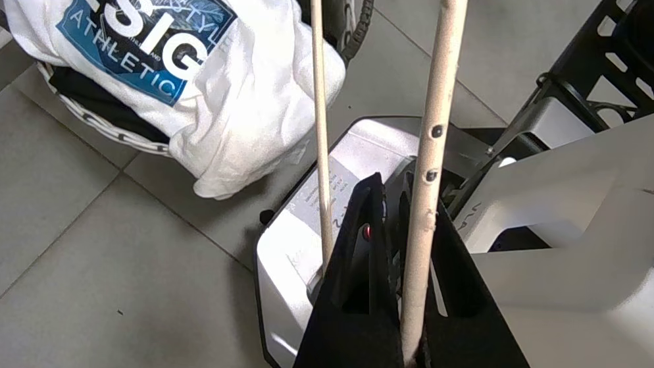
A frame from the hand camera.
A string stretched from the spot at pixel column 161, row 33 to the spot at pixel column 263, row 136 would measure 14.4 cm.
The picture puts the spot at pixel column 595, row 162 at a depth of 28.4 cm.
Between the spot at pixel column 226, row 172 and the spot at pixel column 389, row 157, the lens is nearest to the spot at pixel column 226, row 172.
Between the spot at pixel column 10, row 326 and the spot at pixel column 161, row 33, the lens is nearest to the spot at pixel column 161, row 33.
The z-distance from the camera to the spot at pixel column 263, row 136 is 49.3 cm.
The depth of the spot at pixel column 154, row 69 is 45.8 cm.
